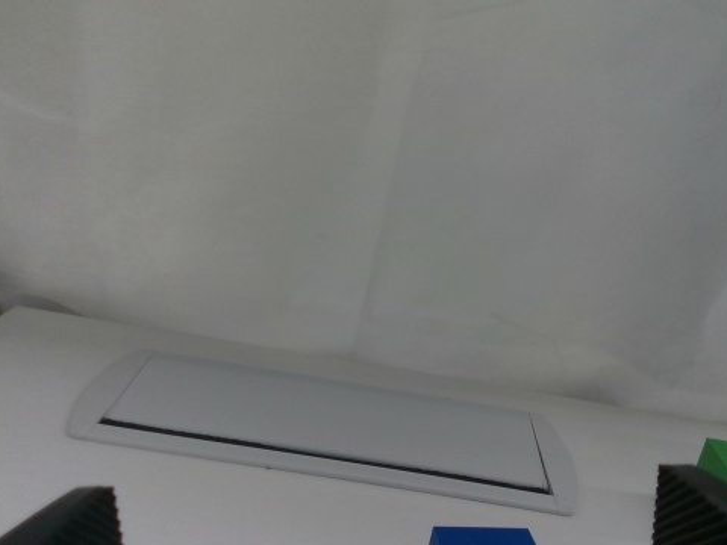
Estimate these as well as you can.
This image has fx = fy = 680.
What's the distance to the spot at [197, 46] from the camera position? Close to 0.498 m.
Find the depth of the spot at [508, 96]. It's 0.493 m away.
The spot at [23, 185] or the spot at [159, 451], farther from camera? The spot at [23, 185], I'd say.
